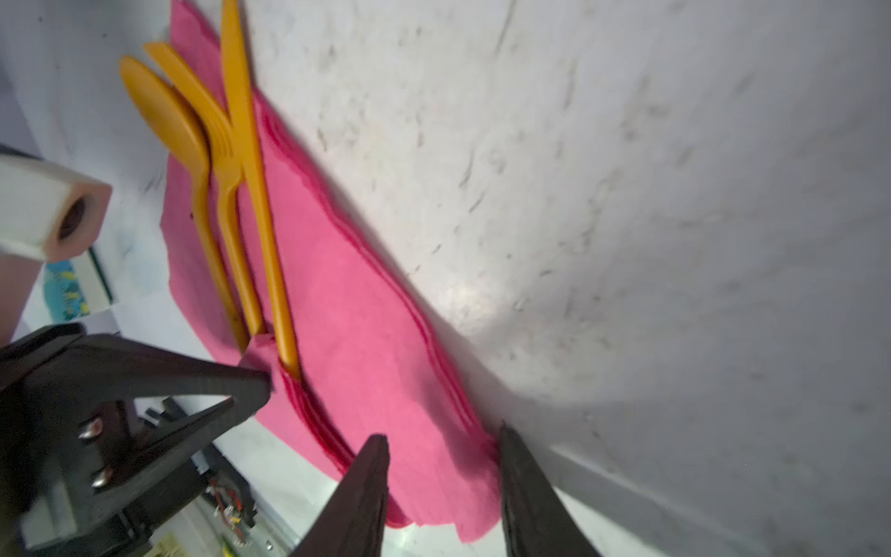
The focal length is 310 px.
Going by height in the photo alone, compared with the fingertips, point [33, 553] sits lower.
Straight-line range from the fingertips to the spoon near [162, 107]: 0.169 m.
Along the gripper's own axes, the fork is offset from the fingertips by 0.085 m to the left, 0.069 m up and 0.070 m forward.
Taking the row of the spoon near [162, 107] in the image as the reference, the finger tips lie below it.
